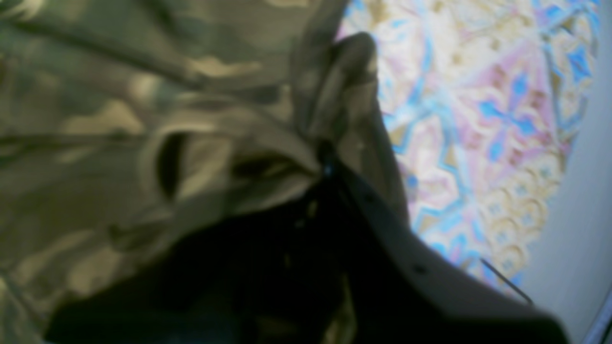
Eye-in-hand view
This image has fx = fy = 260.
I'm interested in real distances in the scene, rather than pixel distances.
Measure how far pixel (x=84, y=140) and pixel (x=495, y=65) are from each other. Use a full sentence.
The vector from pixel (x=84, y=140) to pixel (x=495, y=65) has a length of 9.4 inches.
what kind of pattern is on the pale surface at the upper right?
floral, geometric tile-like pattern
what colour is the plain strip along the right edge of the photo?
grey
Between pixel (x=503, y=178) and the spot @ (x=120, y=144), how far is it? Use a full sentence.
The actual distance between the spot @ (x=120, y=144) and pixel (x=503, y=178) is close to 9.7 inches.
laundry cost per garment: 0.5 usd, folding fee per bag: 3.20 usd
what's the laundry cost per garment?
0.5 usd
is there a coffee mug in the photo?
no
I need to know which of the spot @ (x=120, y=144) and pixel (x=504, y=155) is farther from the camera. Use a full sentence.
Of the spot @ (x=120, y=144) and pixel (x=504, y=155), the camera is farther from pixel (x=504, y=155).
